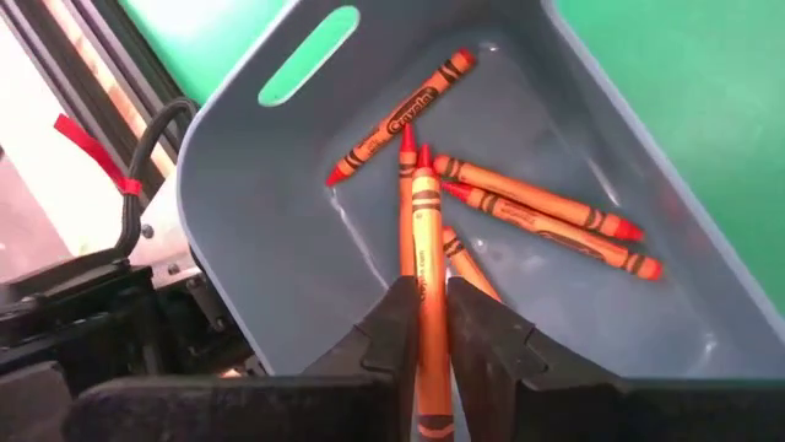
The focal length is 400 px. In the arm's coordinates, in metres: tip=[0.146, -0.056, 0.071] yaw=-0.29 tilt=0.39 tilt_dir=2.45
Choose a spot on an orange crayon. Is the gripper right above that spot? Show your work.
Orange crayon: at (423, 251)
Where the gripper would land: (481, 232)
Error right in the picture ≈ -0.002 m
Error up in the picture ≈ 0.014 m (as if seen from straight overhead; perspective puts the point's pixel below the landing spot)
Picture right, in the arm's axes = (cos(yaw), sin(yaw)) = (cos(-0.29), sin(-0.29)) = (0.958, -0.286)
Picture up, in the arm's axes = (-sin(yaw), cos(yaw)) = (0.286, 0.958)
Move = error right * picture right + error up * picture up = -0.002 * (0.958, -0.286) + 0.014 * (0.286, 0.958) = (0.002, 0.014) m
New position = tip + move = (0.146, -0.056) + (0.002, 0.014) = (0.148, -0.042) m
Length of the move = sqrt(0.002^2 + 0.014^2) = 0.014 m
Lined up (within 0.02 m)? 0.014 < 0.02, so yes
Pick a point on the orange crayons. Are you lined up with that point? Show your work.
Orange crayons: at (542, 205)
Where the gripper would land: (481, 232)
Error right in the picture ≈ 0.026 m
Error up in the picture ≈ 0.016 m
Picture right, in the arm's axes = (cos(yaw), sin(yaw)) = (cos(-0.29), sin(-0.29)) = (0.958, -0.286)
Picture up, in the arm's axes = (-sin(yaw), cos(yaw)) = (0.286, 0.958)
Move = error right * picture right + error up * picture up = 0.026 * (0.958, -0.286) + 0.016 * (0.286, 0.958) = (0.029, 0.008) m
New position = tip + move = (0.146, -0.056) + (0.029, 0.008) = (0.175, -0.048) m
Length of the move = sqrt(0.029^2 + 0.008^2) = 0.030 m
Lined up (within 0.02 m)? 0.030 >= 0.02, so no
